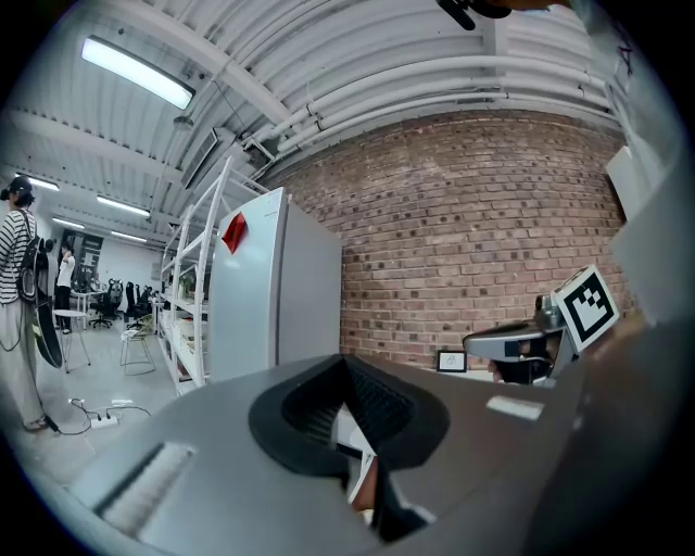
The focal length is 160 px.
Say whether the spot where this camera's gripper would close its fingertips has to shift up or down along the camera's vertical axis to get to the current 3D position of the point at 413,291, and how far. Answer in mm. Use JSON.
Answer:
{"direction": "down", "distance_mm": 43}

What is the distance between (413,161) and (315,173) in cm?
87.0

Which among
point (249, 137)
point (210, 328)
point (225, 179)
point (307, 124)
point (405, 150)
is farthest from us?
point (249, 137)

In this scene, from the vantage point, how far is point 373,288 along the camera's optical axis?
38.13 inches

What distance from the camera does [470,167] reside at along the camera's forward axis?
2.524 feet

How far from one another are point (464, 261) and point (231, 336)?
1.149 m

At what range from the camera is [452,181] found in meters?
0.821

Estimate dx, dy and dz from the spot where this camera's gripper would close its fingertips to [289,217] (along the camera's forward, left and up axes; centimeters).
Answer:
(48.5, 21.6, 27.2)

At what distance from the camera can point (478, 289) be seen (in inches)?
27.53

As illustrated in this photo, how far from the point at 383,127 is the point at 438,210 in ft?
3.138

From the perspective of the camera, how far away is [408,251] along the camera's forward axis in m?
0.901

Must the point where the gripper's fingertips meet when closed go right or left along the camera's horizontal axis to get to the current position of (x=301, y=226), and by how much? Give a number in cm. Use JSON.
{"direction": "left", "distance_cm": 18.5}

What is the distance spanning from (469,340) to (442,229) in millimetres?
835

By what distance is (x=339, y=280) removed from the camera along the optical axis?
97.3 cm

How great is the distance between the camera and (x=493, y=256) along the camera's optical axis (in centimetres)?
67.9

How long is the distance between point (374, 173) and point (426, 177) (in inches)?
14.90

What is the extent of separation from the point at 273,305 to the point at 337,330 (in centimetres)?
50.9

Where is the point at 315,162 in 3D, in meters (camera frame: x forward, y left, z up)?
(1.408, 0.273, 1.099)

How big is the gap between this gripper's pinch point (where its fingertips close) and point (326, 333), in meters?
0.750

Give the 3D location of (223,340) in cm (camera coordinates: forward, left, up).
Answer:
(58.7, 52.1, -28.8)

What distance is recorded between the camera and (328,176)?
1.289m

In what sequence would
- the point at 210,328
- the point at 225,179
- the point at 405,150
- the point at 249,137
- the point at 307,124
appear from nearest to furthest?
the point at 210,328 < the point at 225,179 < the point at 405,150 < the point at 307,124 < the point at 249,137

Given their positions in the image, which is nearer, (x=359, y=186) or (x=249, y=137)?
(x=359, y=186)

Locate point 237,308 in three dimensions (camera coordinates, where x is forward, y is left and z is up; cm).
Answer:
(55.5, 40.6, -13.3)

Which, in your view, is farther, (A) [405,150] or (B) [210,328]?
(A) [405,150]

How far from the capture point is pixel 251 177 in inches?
65.77
